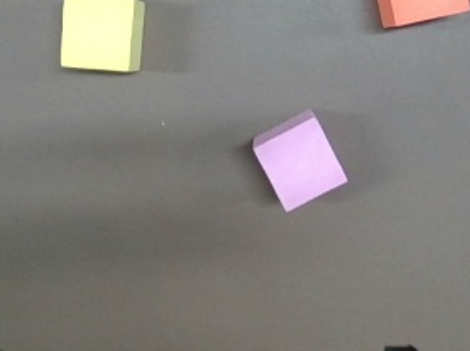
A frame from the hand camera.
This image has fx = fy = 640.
Coming at the yellow loose cube near (101, 30) from the same side as the pink loose cube near (300, 159): is that the left or right in the camera image?
Answer:
Right.
In the horizontal range covered by the yellow loose cube near (101, 30) and the pink loose cube near (300, 159), is the yellow loose cube near (101, 30) at the right or left end?
Answer:
Left.
If y increases upward from the bottom of the image, is the y of the yellow loose cube near (101, 30) minus the y of the pink loose cube near (300, 159) negative or positive?
Answer:
Positive.
